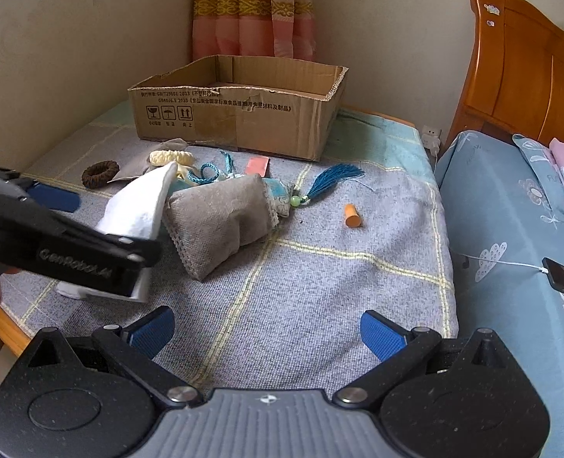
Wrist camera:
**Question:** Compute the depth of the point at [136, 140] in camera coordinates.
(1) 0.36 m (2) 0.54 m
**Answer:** 1

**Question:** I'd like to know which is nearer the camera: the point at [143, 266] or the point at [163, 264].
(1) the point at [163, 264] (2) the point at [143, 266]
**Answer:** 2

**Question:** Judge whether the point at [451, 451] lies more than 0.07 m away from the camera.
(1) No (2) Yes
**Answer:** 1

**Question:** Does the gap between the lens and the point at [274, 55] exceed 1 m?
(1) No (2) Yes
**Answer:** 1

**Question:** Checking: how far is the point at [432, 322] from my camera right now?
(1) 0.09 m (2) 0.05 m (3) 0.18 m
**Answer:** 3

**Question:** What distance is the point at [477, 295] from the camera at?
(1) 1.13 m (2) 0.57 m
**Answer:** 2

